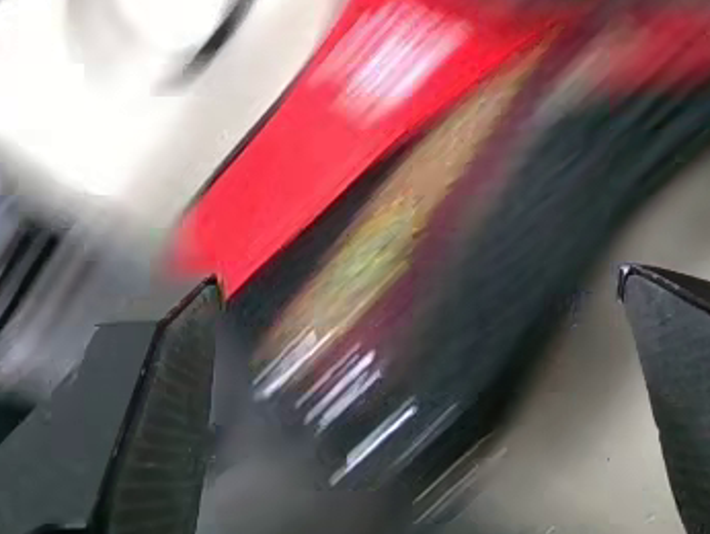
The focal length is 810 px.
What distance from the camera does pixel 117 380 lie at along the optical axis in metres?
0.075

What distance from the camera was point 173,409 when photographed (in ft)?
0.268

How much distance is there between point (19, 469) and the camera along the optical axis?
67 millimetres

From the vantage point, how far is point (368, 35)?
0.690 feet

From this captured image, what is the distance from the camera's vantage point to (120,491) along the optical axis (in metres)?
0.065

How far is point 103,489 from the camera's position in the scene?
0.064 m

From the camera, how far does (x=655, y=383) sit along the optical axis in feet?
0.334

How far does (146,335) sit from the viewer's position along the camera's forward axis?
82 mm
